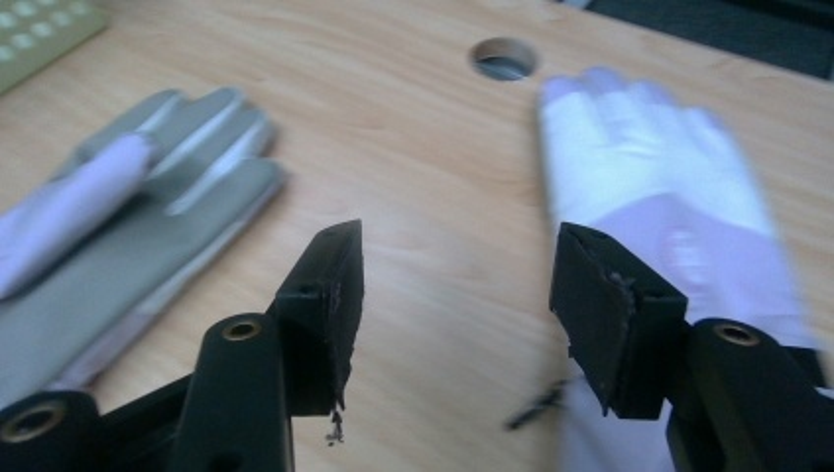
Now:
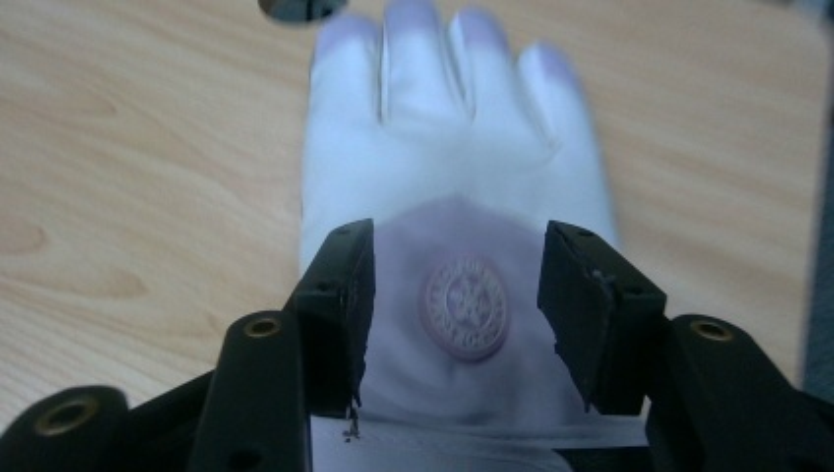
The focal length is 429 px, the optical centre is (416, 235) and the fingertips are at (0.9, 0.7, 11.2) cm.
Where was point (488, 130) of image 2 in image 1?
[679, 155]
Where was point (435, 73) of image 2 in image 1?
[638, 117]
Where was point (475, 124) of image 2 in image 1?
[669, 151]
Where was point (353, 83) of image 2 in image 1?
[586, 120]
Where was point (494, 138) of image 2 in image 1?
[684, 159]
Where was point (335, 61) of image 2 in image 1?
[565, 105]
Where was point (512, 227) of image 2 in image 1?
[710, 219]
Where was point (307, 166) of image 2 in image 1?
[556, 170]
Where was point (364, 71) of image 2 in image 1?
[593, 114]
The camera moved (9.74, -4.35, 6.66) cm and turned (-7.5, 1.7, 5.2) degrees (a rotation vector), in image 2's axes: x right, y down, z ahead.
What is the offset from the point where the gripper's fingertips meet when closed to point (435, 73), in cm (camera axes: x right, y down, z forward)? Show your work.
Match in image 1: (638, 117)
Lens distortion: small
Corrected for the turn = (638, 117) rotated by (7.5, -1.7, -5.2) degrees = (618, 36)
Parallax in x = 618 - 435 = 183 px
Pixels from centre = 618 - 416 = 202 px
Depth = (focal length * move right - pixels from centre * move ahead) / parallax = (429 * 9.74 - 202 * 6.66) / 183 = (4178.46 - 1345.32) / 183 = 2833.14 / 183 = 15.5 cm
Right of the camera = (x - centre x) * depth / focal length = (435 - 416) * 15.5 / 429 = 0.7 cm
Down from the camera = (y - centre y) * depth / focal length = (73 - 235) * 15.5 / 429 = -5.9 cm
From the fingertips = (right, down, depth) - fingertips = (0.7, -5.9, 15.5) - (0.9, 0.7, 11.2) = (-0.2, -6.6, 4.3) cm
Between the fingers? no
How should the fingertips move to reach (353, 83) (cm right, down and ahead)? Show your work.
Match in image 1: (586, 120)
Lens distortion: small
Corrected for the turn = (586, 120) rotated by (7.5, -1.7, -5.2) degrees = (565, 44)
Parallax in x = 565 - 353 = 212 px
Pixels from centre = 565 - 416 = 149 px
Depth = (focal length * move right - pixels from centre * move ahead) / parallax = (429 * 9.74 - 149 * 6.66) / 212 = (4178.46 - 992.34) / 212 = 3186.12 / 212 = 15.0 cm
Right of the camera = (x - centre x) * depth / focal length = (353 - 416) * 15.0 / 429 = -2.2 cm
Down from the camera = (y - centre y) * depth / focal length = (83 - 235) * 15.0 / 429 = -5.3 cm
From the fingertips = (right, down, depth) - fingertips = (-2.2, -5.3, 15.0) - (0.9, 0.7, 11.2) = (-3.1, -6.0, 3.8) cm
Between the fingers? no
